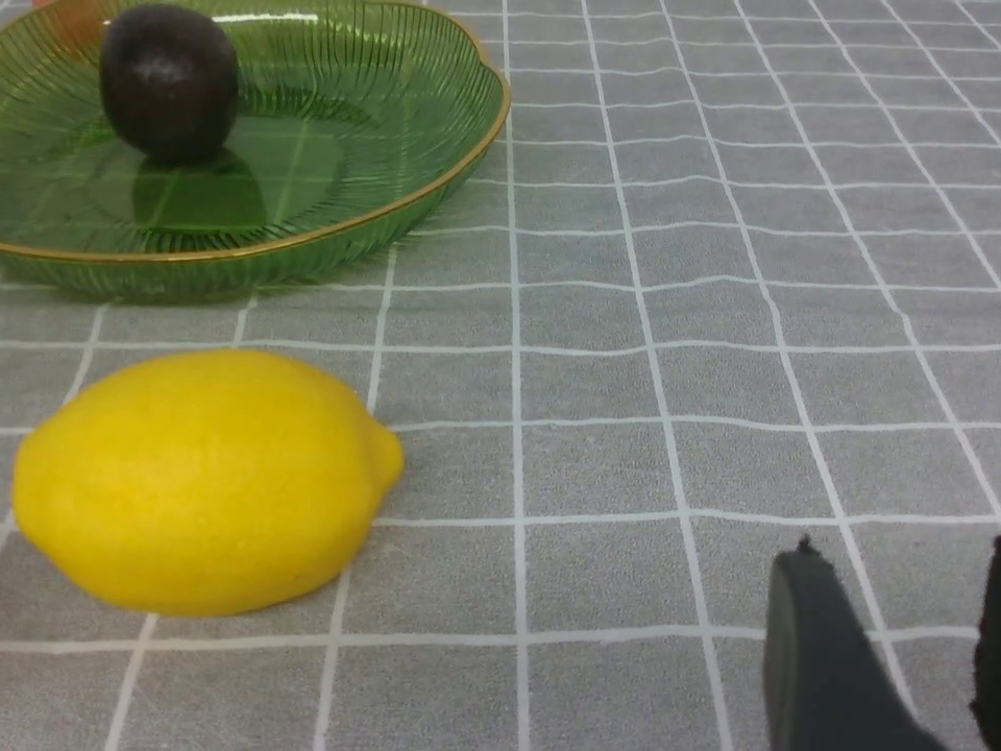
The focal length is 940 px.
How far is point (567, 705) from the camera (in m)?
0.228
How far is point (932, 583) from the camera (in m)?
0.259
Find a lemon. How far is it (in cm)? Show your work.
Pixel: (202, 481)
Edge pixels: (207, 350), (207, 615)
Size in the image = 615 - 350 = 265 px
Real size ≈ 6.4 cm
Depth = focal length · real size / size in the image = 940 · 6.4 / 265 = 22.7 cm
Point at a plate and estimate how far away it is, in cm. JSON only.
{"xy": [374, 97], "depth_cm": 44.8}
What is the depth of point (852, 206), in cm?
40.3
